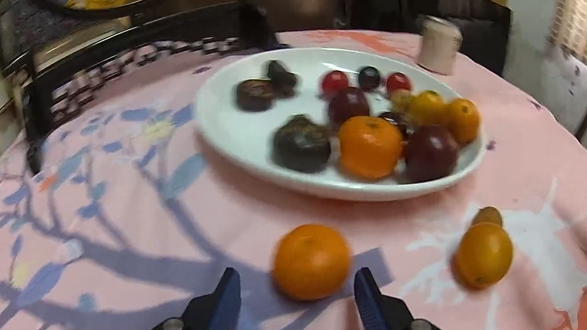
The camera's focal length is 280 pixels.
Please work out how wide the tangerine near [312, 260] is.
The tangerine near [312, 260]: about 3.6 cm.
